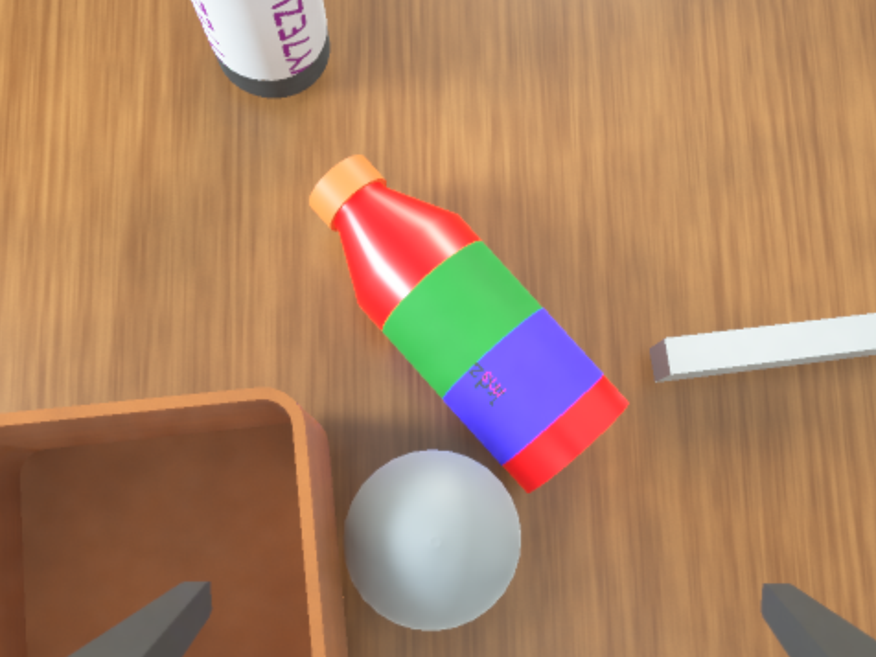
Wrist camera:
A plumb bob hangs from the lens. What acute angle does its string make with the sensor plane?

77 deg.

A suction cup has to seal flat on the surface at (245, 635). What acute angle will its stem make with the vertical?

0 deg.

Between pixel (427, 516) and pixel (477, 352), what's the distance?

63 millimeters.

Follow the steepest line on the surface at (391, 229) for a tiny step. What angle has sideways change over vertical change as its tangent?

63 deg.

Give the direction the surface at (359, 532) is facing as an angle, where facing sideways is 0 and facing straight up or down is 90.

35 deg.

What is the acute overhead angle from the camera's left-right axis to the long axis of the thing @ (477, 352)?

49 deg.

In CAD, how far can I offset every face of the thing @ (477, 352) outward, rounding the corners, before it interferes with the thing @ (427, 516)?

6 millimeters.

